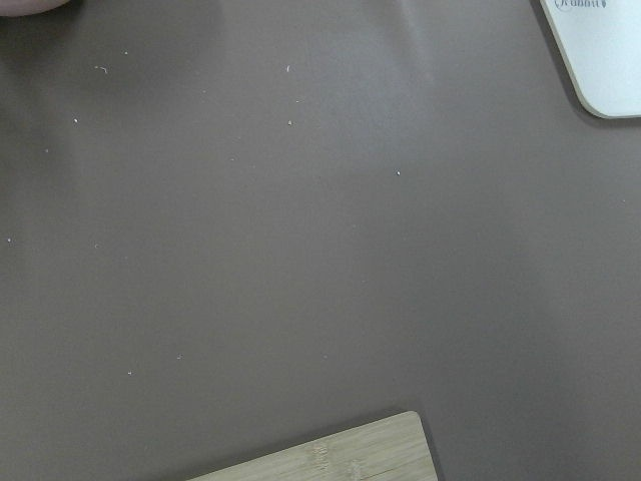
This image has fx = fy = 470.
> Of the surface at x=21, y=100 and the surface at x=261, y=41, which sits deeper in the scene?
The surface at x=261, y=41 lies farther out.
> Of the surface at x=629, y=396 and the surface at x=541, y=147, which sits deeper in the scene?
The surface at x=541, y=147 lies farther out.
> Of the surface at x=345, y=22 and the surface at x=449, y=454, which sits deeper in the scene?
The surface at x=345, y=22 lies farther out.
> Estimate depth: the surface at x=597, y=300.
Approximately 465 mm.
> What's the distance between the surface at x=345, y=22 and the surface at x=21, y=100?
Estimated: 316 mm.
